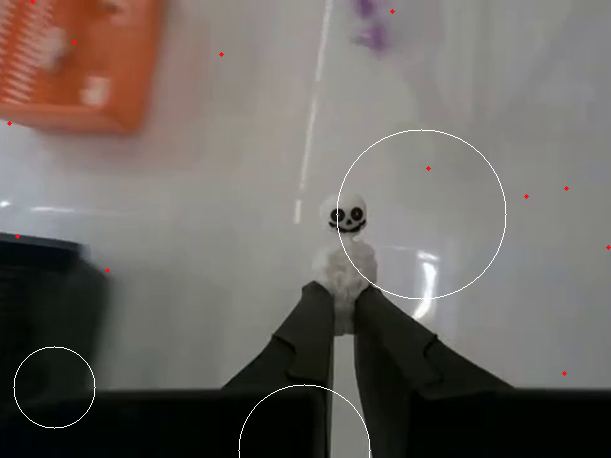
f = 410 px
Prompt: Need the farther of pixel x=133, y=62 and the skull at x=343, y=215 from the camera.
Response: Pixel x=133, y=62 is more distant.

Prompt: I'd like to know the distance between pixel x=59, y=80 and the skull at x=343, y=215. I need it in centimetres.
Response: I'd say 30.5 centimetres.

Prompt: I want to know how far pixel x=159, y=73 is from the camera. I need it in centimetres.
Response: Roughly 30.6 centimetres.

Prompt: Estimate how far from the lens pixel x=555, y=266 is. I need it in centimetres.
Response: About 24.9 centimetres.

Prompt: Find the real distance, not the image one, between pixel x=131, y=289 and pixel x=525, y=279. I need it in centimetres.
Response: roughly 25.1 centimetres

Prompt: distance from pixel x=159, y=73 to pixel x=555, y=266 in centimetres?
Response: About 30.1 centimetres, straight-line.

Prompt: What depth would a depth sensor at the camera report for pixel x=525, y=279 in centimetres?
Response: 25.0 centimetres from the camera.

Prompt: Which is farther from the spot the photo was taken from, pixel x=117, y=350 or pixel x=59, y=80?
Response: Pixel x=59, y=80 is more distant.

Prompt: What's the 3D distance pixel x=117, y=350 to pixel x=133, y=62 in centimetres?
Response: Roughly 19.0 centimetres in a straight line.

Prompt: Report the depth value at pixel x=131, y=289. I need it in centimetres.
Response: Estimated at 27.4 centimetres.

